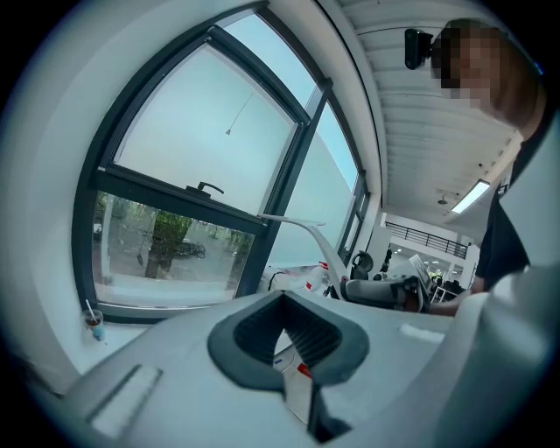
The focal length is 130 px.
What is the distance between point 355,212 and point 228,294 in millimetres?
2280

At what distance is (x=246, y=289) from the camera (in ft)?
2.736

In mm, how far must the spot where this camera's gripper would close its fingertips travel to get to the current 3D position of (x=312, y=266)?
1619

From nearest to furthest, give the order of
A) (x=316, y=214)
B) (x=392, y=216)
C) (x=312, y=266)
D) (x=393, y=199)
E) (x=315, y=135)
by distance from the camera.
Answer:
1. (x=315, y=135)
2. (x=316, y=214)
3. (x=312, y=266)
4. (x=393, y=199)
5. (x=392, y=216)

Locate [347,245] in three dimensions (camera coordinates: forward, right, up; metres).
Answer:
(2.652, 1.413, -0.444)

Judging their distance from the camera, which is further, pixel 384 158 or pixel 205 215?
pixel 384 158

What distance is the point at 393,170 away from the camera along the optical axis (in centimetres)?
203.9

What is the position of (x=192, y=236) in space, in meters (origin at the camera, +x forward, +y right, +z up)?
(0.599, -0.463, -0.061)

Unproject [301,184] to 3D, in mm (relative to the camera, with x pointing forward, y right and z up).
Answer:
(1049, 158, 335)

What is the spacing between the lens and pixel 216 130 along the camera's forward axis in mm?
521

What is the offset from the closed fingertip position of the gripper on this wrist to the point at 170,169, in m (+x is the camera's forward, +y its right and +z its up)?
(0.326, -0.484, 0.290)

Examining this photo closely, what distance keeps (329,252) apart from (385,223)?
5020 millimetres

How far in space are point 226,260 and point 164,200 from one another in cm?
49.8

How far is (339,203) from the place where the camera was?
1752mm

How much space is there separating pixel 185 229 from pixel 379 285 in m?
0.741

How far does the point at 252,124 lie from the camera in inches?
24.94

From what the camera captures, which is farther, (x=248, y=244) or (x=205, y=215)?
(x=248, y=244)

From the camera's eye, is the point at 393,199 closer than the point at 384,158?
No

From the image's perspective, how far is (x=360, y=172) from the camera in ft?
7.057

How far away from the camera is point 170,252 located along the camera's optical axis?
532 mm

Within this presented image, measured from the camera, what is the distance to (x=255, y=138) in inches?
26.52

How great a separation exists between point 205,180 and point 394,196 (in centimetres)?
416.1

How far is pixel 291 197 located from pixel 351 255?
8.638 feet

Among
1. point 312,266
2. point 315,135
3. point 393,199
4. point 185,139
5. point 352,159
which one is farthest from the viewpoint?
point 393,199

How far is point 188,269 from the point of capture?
0.616 m

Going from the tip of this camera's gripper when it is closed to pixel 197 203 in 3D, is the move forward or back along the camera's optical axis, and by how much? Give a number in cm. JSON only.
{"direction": "forward", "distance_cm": 40.1}

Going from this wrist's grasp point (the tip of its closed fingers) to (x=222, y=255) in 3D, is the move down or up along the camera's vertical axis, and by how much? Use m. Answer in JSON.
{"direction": "down", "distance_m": 0.131}
